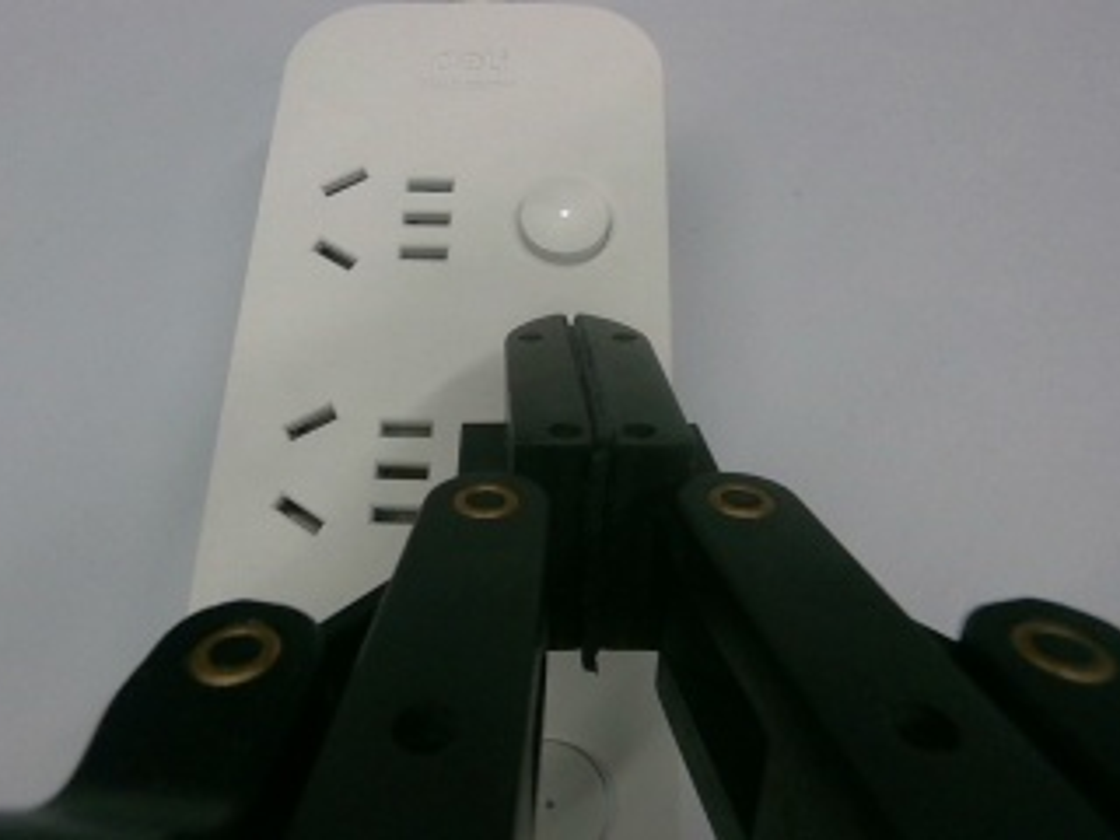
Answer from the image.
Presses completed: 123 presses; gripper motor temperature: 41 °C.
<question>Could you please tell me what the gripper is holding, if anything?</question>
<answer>The gripper's jaws are closed and do not appear to be holding anything.</answer>
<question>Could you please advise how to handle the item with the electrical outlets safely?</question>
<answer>Keep metal and liquids away from its slots.</answer>
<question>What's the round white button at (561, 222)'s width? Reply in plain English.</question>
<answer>To fit around the round white button at (561, 222), the fingers should spread 1.5 cm.</answer>
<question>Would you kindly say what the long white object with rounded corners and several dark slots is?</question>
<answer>A power strip.</answer>
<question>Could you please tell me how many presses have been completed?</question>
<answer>123 presses.</answer>
